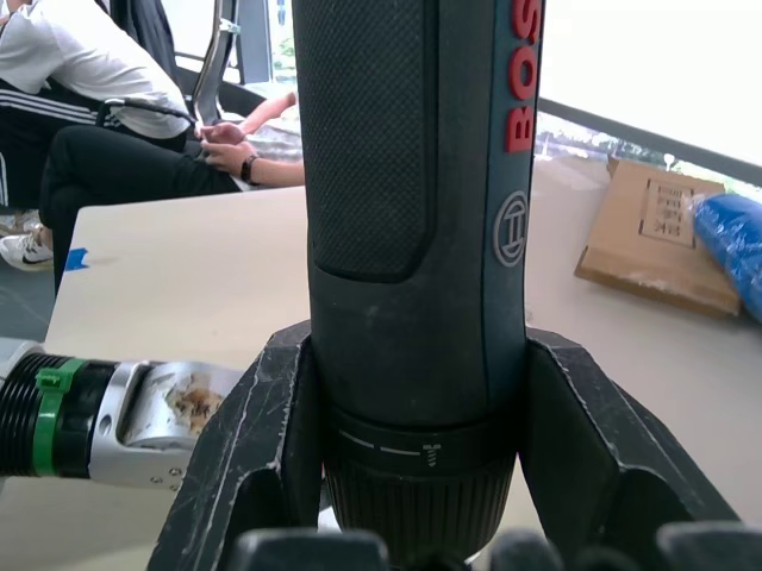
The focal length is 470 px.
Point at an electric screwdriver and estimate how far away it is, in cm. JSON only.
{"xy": [419, 89], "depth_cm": 5.8}
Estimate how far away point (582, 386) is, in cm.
6.7
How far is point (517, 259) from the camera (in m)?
0.070
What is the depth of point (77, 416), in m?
0.202
